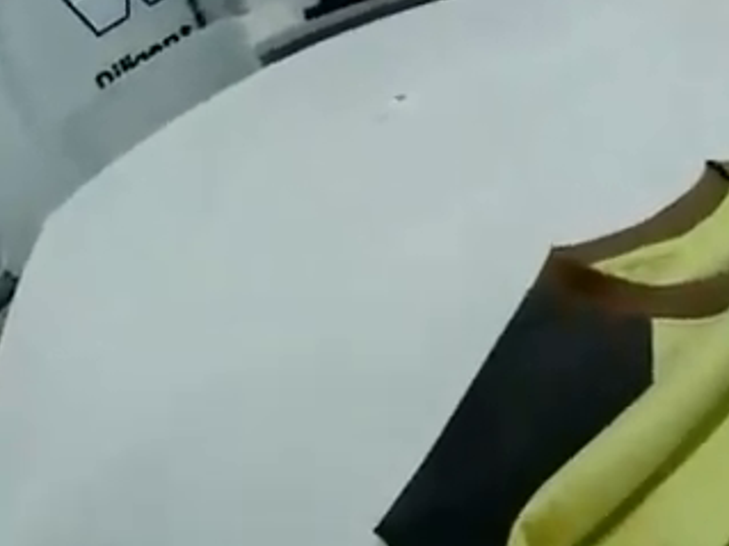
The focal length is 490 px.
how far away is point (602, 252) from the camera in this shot 18.3 centimetres.
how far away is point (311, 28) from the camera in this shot 188.0 centimetres.
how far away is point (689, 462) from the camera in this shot 10.4 centimetres.
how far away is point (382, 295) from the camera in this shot 21.9 centimetres.
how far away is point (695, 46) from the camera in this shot 38.9 centimetres.
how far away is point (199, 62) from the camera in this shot 94.2 centimetres.
